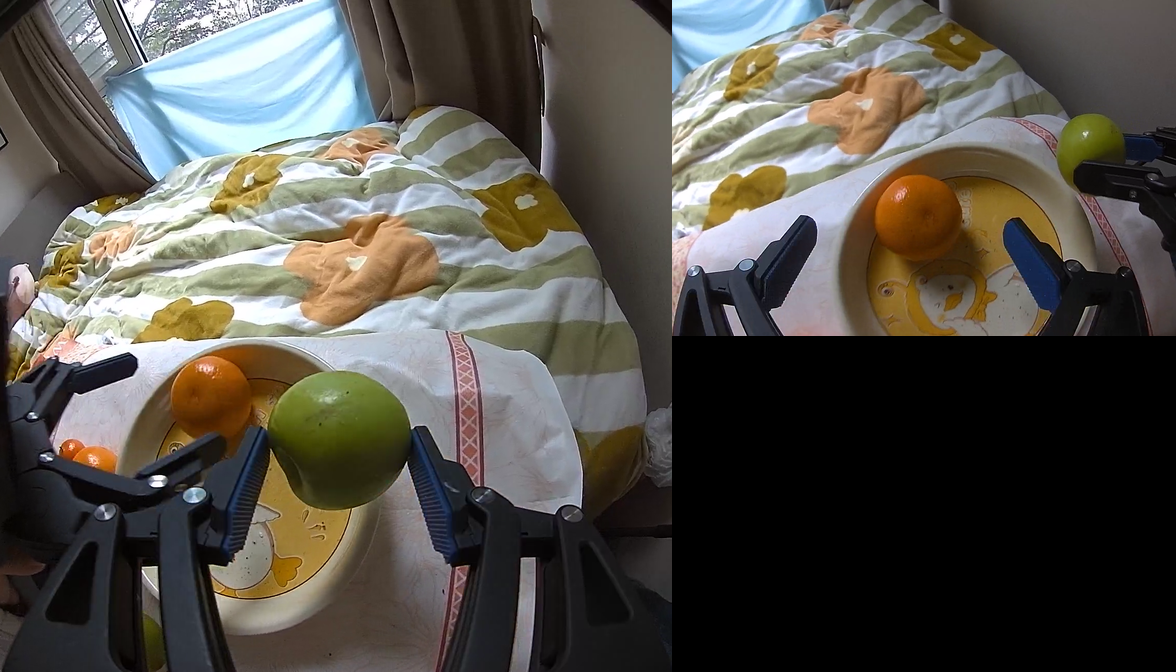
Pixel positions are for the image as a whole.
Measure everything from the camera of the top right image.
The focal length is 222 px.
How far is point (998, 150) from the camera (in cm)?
17.3
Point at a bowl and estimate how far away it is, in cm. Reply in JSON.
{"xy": [854, 222], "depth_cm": 14.3}
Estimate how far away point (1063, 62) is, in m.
0.57
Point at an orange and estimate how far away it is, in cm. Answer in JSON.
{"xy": [918, 217], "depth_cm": 12.6}
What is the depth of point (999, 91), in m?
0.47
